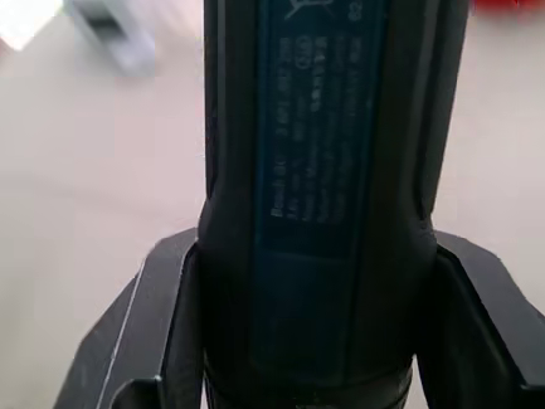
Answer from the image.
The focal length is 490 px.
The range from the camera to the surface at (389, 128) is 6.2 centimetres.
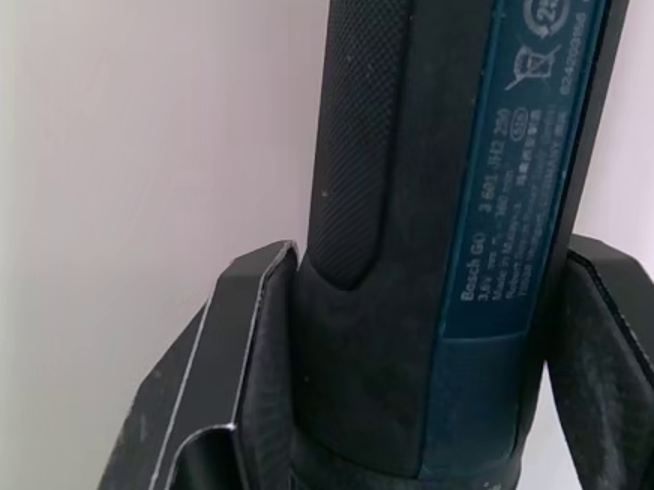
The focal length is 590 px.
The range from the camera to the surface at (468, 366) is 7.3 centimetres.
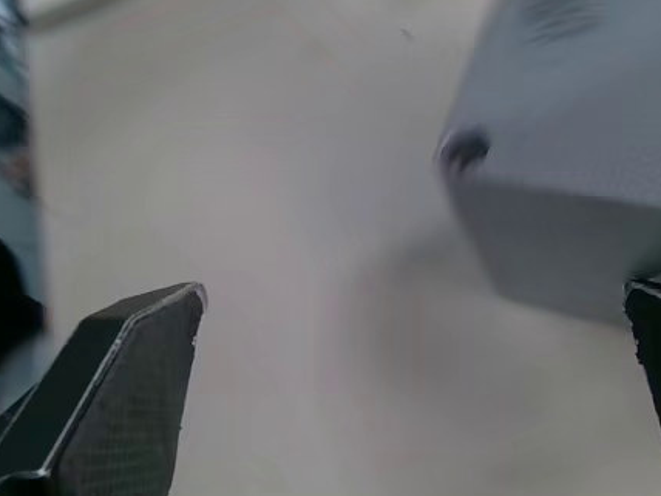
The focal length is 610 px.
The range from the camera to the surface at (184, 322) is 9.4 centimetres.
